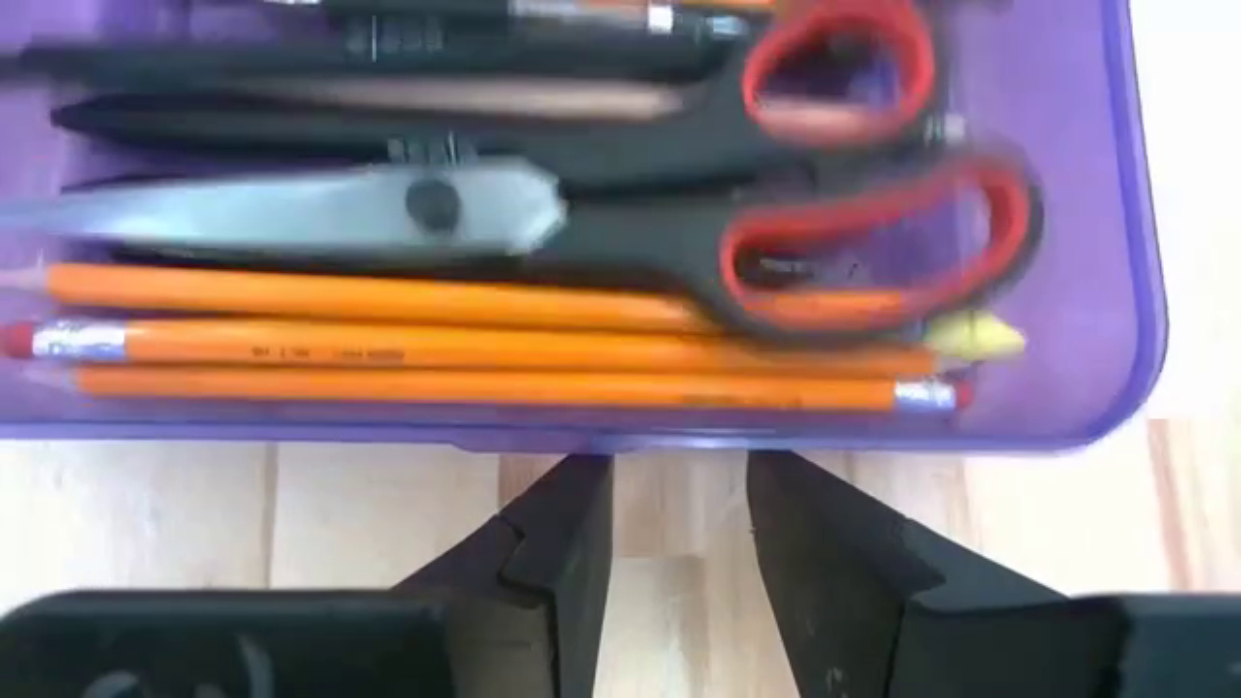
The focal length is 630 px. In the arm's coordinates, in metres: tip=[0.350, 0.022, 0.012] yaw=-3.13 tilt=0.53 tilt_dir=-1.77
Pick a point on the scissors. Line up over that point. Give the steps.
Scissors: at (588, 202)
Where the gripper would land: (655, 459)
Offset right in the image: about -0.018 m
Offset up in the image: about 0.039 m
Image right, in the arm's axes = (cos(yaw), sin(yaw)) = (cos(-3.13), sin(-3.13)) = (-1.000, -0.012)
Image up, in the arm's axes = (-sin(yaw), cos(yaw)) = (0.012, -1.000)
Move = offset right * image right + offset up * image up = -0.018 * (-1.000, -0.012) + 0.039 * (0.012, -1.000) = (0.018, -0.039) m
Goal = tip + move = (0.350, 0.022) + (0.018, -0.039) = (0.368, -0.017) m
Distance to move = sqrt(0.018^2 + (-0.039)^2) = 0.043 m
Lined up already (within 0.02 m)? 0.043 >= 0.02, so no
